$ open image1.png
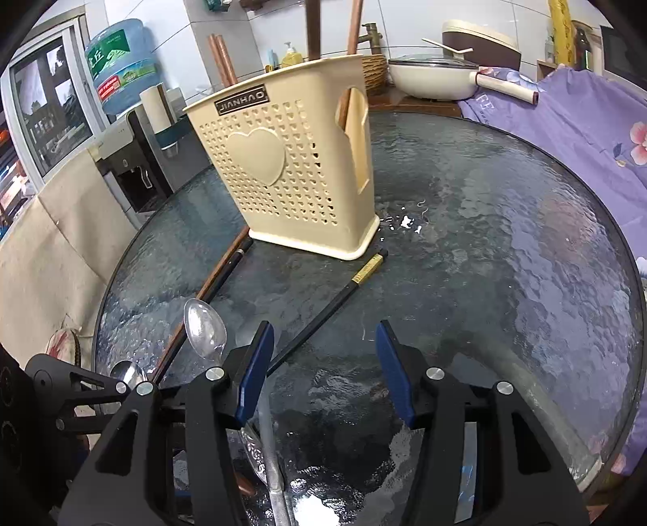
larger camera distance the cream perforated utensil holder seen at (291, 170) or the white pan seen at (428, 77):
The white pan
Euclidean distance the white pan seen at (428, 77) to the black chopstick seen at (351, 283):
63.2 centimetres
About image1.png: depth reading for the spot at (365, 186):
18.9 centimetres
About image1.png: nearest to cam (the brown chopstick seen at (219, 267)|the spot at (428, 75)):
The brown chopstick seen at (219, 267)
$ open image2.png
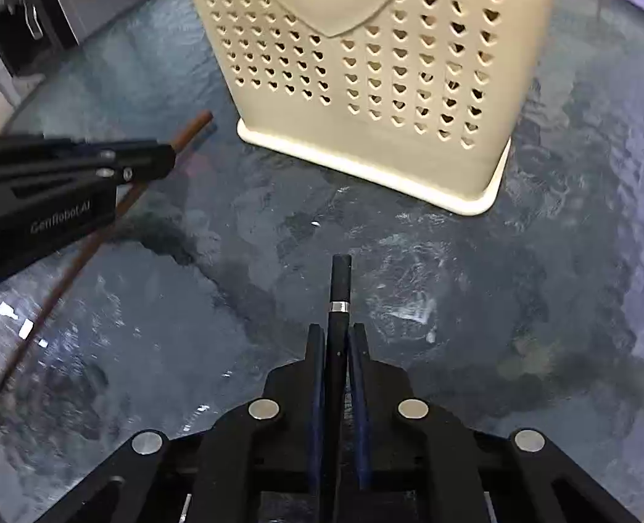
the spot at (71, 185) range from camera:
9.6 centimetres
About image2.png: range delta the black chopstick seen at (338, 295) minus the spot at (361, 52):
2.8 centimetres
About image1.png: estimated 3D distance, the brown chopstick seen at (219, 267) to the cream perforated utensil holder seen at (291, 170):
12.8 centimetres
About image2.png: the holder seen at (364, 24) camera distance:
9.8 centimetres
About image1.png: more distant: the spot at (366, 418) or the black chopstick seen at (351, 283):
The black chopstick seen at (351, 283)
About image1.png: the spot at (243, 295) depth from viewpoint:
21.3 centimetres
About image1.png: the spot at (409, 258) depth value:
20.1 centimetres
